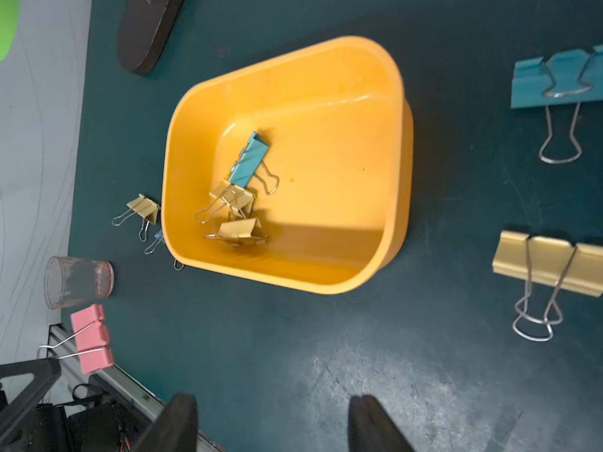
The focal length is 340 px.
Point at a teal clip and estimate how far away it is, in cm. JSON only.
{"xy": [248, 159], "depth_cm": 34.4}
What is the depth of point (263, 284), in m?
0.34
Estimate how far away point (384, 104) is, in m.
0.27
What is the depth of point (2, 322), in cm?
62.8
